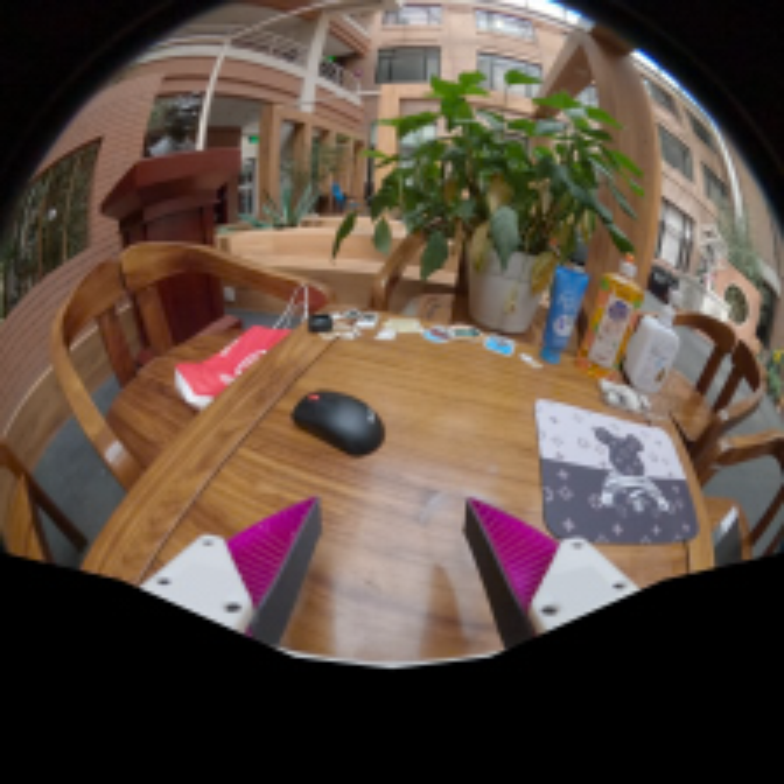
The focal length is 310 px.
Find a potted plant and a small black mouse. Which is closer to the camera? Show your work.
Potted plant: pixel (519, 194), depth ≈ 73.8 cm
Small black mouse: pixel (348, 421), depth ≈ 29.1 cm
Comparison: 29.1 < 73.8
Closer to the camera: small black mouse
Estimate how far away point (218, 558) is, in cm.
8.1
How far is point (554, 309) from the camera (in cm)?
42.5
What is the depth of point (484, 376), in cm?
41.8
